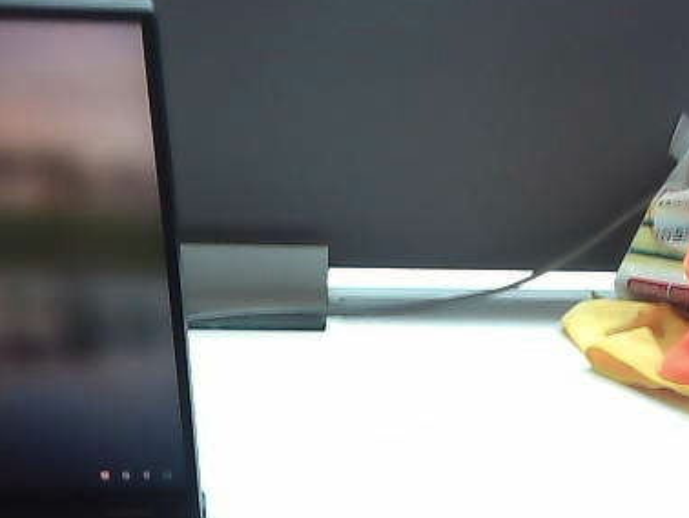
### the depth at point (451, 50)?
Its depth is about 77.4cm.

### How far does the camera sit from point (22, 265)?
I'd estimate 35.7cm.

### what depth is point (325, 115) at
Estimated at 79.0cm.

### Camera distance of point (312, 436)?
Around 53.5cm.

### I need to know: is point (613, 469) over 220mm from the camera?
yep

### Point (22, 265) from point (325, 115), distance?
I get 46.9cm.

